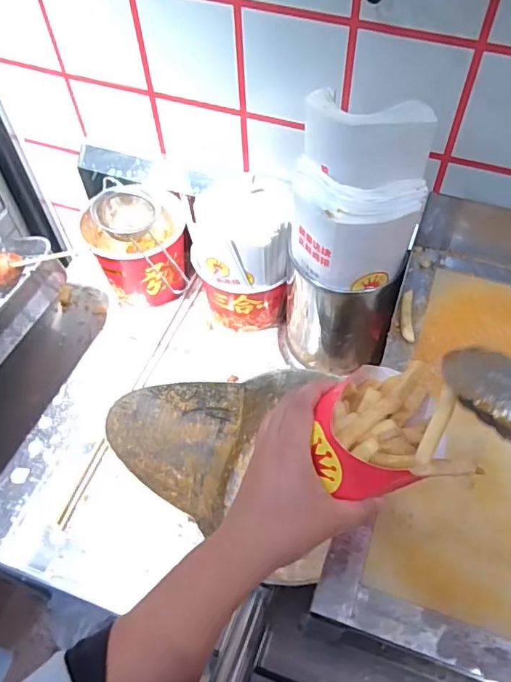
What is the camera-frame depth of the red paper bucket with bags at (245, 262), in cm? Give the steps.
Opposite edges: (241, 176), (235, 331)
Real size parallel to the image plane ~ 19.2 cm
Apparent size = sqrt((241 - 235)**2 + (331 - 176)**2) = 155 px
Focal length ~ 520 px
Distance from the camera = focal length * real size / apparent size = 520 * 19.2 / 155 = 64.4 cm
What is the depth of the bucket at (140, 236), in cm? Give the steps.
Opposite edges: (133, 184), (133, 304)
Real size parallel to the image plane ~ 15.9 cm
Apparent size = 304 - 184 = 120 px
Distance from the camera = focal length * real size / apparent size = 520 * 15.9 / 120 = 68.9 cm
